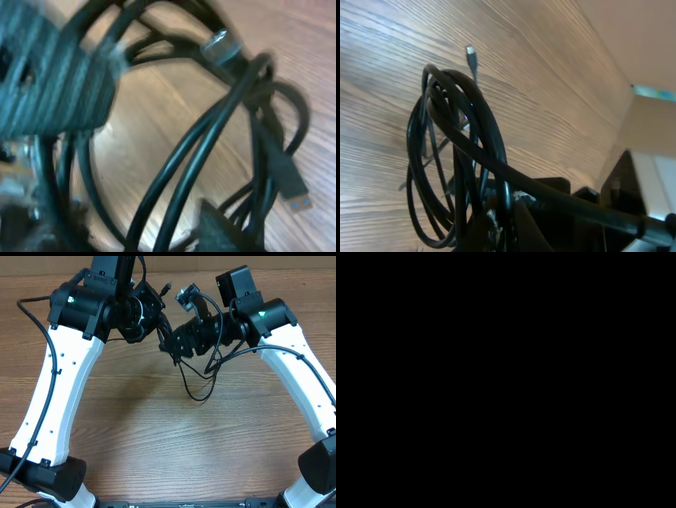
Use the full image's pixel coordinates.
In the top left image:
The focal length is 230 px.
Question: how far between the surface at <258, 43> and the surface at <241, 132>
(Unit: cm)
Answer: 15.8cm.

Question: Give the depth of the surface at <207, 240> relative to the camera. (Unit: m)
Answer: 0.083m.

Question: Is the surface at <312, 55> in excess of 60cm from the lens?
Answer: No.

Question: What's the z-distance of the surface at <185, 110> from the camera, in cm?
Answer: 42.7cm.

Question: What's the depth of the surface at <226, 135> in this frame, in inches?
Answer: 14.6in.

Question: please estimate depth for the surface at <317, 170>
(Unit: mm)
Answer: 297mm.

